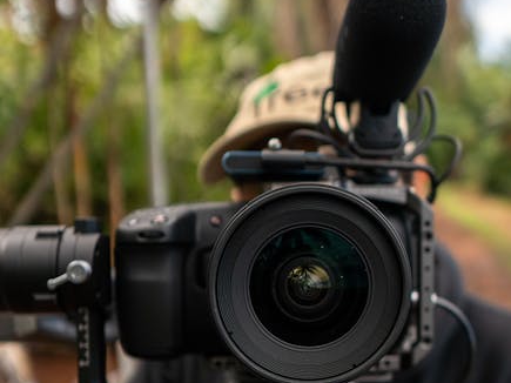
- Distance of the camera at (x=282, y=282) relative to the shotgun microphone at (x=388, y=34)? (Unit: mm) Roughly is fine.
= 171
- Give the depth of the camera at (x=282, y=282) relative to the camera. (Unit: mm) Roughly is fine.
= 499
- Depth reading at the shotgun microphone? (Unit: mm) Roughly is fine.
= 525
